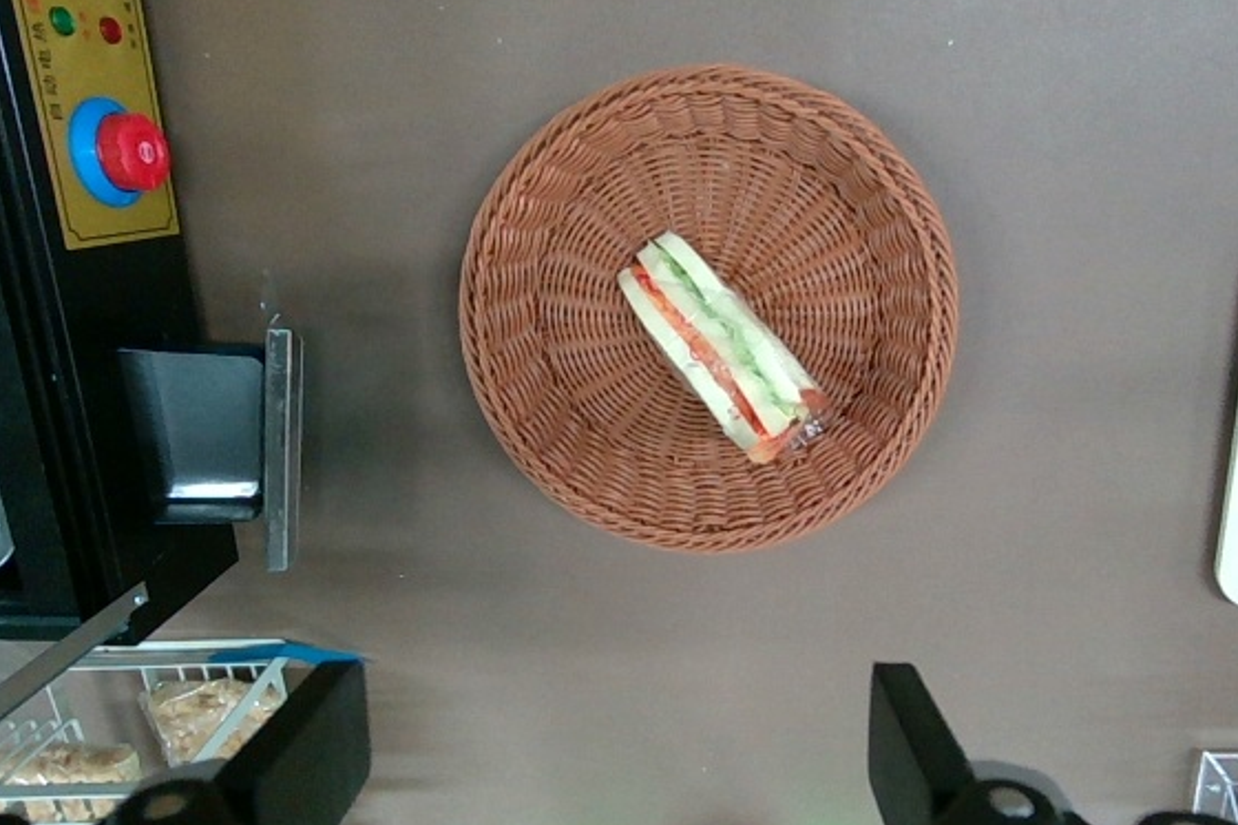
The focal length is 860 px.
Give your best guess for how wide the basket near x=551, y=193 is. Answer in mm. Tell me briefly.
The basket near x=551, y=193 is roughly 292 mm across.
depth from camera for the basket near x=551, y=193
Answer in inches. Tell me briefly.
The distance from the camera to the basket near x=551, y=193 is 20.0 in.
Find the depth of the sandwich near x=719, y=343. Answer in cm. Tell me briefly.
The camera sees the sandwich near x=719, y=343 at a depth of 47.0 cm.
